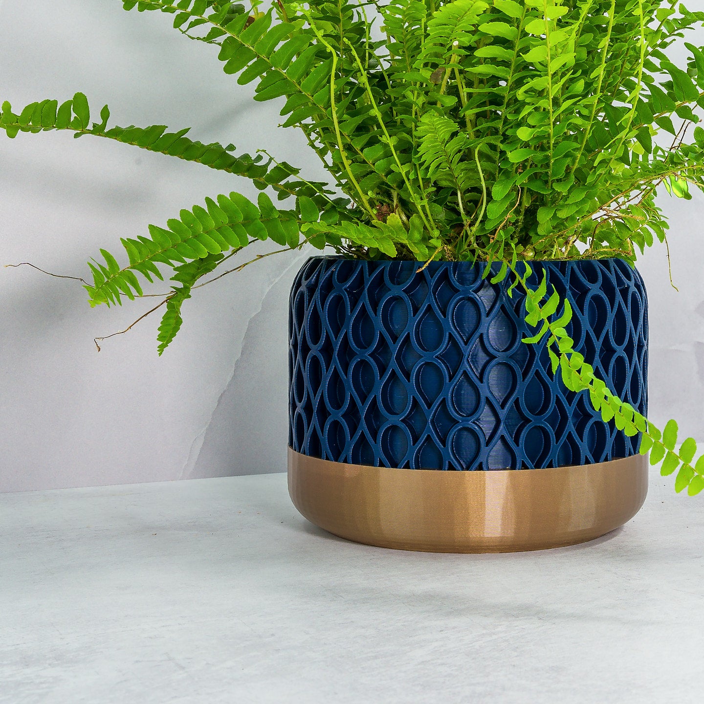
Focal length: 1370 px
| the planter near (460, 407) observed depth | 595 millimetres |
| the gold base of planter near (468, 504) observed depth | 591 millimetres |
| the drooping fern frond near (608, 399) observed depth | 559 millimetres |
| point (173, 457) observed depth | 786 millimetres |
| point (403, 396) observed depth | 599 millimetres |
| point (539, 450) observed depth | 600 millimetres |
